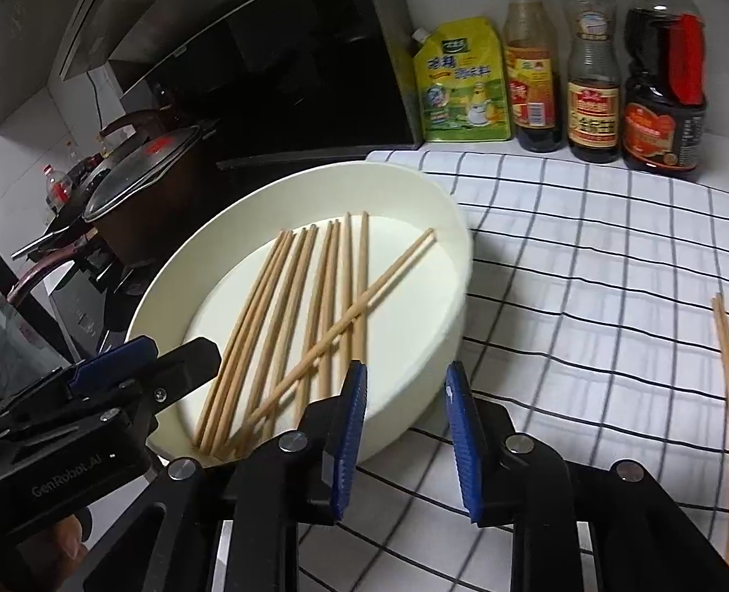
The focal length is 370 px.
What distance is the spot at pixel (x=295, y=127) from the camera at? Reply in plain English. Relative to the camera, the spot at pixel (x=295, y=127) sits at a depth of 22.5 inches.
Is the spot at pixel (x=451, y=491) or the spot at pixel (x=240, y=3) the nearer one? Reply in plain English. Between the spot at pixel (x=451, y=491) and the spot at pixel (x=240, y=3), the one more in the foreground is the spot at pixel (x=451, y=491).
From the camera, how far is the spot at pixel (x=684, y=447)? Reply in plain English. The spot at pixel (x=684, y=447) sits 5.7 inches from the camera.
